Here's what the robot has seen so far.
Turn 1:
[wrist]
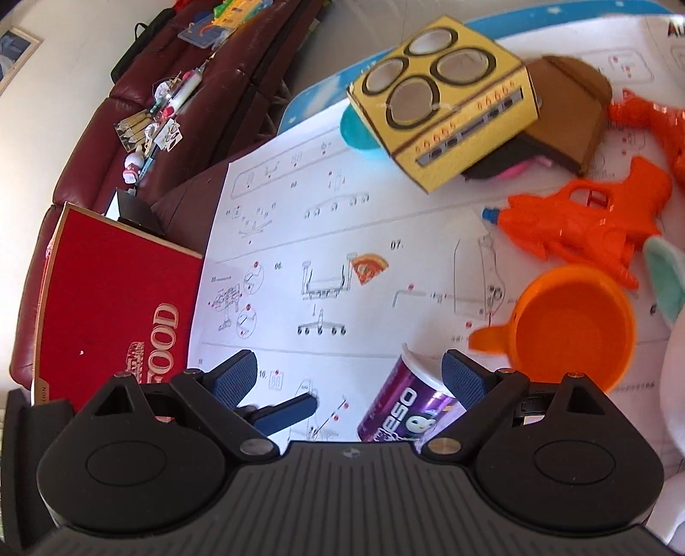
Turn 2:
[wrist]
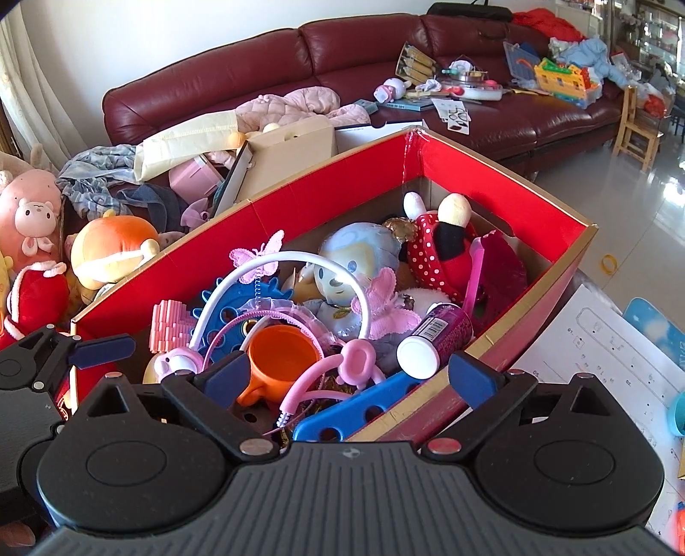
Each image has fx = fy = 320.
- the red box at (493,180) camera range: 12.3 in.
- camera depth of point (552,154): 52.1 in.
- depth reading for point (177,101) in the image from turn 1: 46.5 in.
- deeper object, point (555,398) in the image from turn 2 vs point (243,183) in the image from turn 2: Point (243,183) in the image from turn 2.
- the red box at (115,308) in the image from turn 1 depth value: 12.0 in.
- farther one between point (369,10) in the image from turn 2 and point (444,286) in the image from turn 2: Point (369,10) in the image from turn 2.
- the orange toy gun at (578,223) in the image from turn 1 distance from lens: 5.8 in.
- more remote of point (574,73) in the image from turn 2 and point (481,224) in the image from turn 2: Point (574,73) in the image from turn 2.
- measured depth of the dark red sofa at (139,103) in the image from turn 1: 51.4 in.
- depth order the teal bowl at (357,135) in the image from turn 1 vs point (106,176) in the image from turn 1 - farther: Point (106,176) in the image from turn 1.
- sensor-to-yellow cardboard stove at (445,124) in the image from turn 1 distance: 6.4 in.
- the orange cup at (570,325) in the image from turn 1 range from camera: 5.8 in.
